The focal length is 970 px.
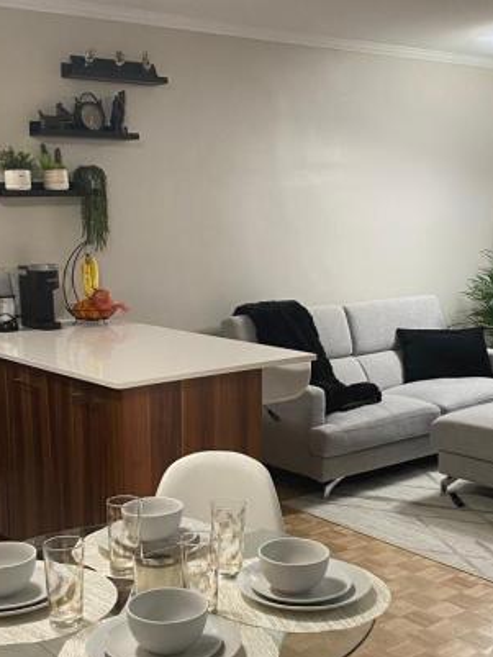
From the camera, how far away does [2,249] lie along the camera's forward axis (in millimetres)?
4563

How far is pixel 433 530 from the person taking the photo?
4.33m

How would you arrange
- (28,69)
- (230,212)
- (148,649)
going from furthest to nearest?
(230,212) → (28,69) → (148,649)

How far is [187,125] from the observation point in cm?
515

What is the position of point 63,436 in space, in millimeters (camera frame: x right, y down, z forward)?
(-690, 407, 3621)

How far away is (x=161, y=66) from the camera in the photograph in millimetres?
5019

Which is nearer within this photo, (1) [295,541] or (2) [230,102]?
(1) [295,541]

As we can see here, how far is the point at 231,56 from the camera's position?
5.31m

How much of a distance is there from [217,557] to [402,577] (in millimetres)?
2070

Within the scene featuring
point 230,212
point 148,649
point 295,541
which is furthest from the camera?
point 230,212

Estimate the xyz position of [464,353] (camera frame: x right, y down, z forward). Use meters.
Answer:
(1.31, 0.15, 5.83)

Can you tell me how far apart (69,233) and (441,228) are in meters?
2.85

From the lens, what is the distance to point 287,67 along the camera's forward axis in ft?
18.2

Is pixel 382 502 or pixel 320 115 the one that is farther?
pixel 320 115

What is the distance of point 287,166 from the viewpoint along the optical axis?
222 inches

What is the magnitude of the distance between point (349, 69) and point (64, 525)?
11.2 feet

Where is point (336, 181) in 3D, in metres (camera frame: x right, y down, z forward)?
(0.54, -0.89, 5.90)

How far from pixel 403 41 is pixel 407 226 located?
1153mm

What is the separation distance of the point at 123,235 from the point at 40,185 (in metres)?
0.54

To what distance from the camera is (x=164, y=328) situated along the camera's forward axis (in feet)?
15.4

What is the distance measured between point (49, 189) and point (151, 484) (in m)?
1.71

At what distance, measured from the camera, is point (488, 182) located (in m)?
6.88

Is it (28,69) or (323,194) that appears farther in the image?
(323,194)
